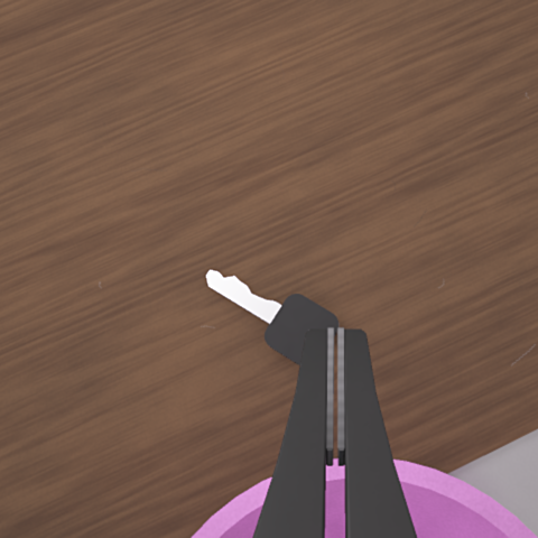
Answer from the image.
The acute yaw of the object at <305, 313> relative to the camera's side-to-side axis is 33 degrees.
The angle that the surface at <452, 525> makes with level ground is 62 degrees.
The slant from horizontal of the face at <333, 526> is 57 degrees.
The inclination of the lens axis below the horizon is 72 degrees.
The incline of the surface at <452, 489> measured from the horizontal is 0 degrees.
